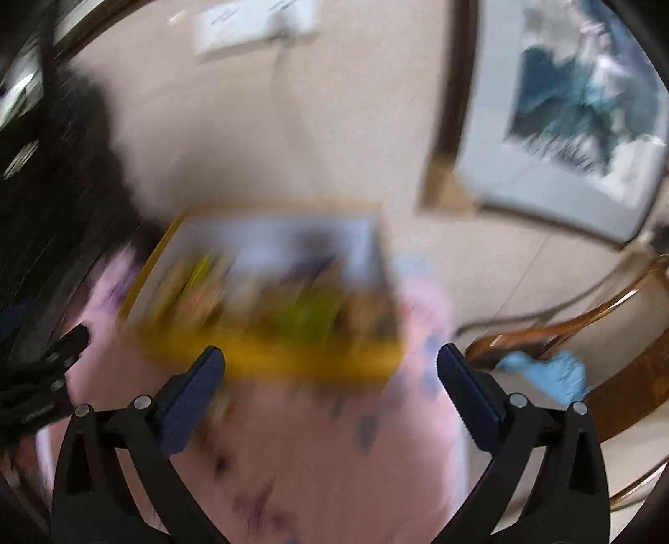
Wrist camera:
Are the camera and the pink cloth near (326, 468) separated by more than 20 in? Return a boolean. False
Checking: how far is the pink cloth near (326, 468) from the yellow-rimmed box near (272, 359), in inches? Estimated: 5.9 in.
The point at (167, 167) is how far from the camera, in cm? Looks like 37.0 cm.
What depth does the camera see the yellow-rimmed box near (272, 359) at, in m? Roughly 0.223 m from the viewpoint.
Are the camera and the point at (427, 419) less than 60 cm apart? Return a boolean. True
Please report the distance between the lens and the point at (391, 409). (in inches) 11.1 in, roughly.
